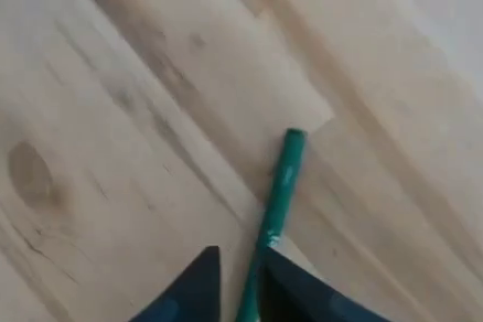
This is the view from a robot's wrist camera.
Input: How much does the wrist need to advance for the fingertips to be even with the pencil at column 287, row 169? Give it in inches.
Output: ~1.3 in
